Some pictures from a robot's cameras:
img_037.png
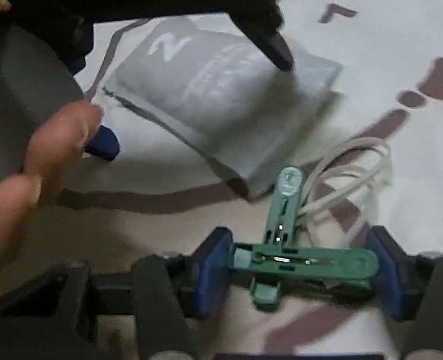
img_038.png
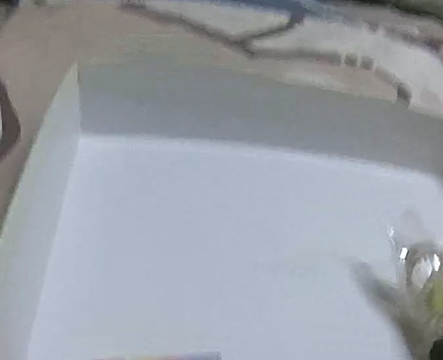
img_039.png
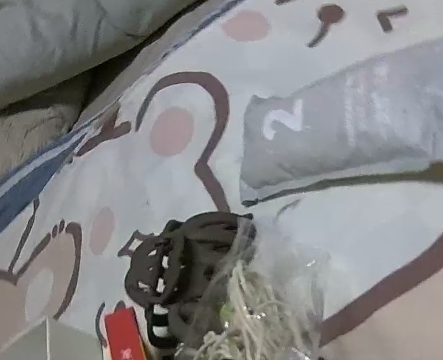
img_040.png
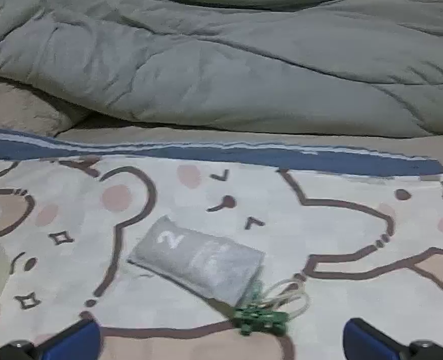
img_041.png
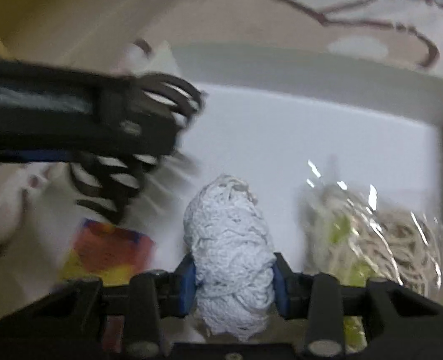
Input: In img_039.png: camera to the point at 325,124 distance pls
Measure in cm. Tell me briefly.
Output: Maybe 21.4 cm.
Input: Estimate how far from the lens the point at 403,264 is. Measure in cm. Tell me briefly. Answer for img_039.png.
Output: I'd estimate 17.1 cm.
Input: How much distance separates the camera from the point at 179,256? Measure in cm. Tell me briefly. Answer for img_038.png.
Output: Maybe 24.3 cm.
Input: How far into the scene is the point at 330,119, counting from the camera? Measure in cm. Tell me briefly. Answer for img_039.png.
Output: The camera is 21.3 cm from the point at 330,119.
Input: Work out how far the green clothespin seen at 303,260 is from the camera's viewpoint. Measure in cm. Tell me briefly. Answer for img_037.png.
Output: Somewhere near 13.4 cm.
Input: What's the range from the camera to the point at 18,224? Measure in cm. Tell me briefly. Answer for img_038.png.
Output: Depth: 19.2 cm.
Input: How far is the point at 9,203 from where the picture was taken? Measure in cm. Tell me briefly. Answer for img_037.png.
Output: Close to 10.9 cm.
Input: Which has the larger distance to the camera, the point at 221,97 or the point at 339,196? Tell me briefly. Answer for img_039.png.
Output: the point at 221,97
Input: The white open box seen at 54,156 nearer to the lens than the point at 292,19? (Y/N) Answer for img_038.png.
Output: Y
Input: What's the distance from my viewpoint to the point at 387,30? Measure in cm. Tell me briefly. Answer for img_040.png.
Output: Close to 73.6 cm.
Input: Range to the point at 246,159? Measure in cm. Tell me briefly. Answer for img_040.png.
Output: I'd estimate 54.2 cm.
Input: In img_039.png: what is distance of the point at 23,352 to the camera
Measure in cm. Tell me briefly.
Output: Estimated at 29.5 cm.
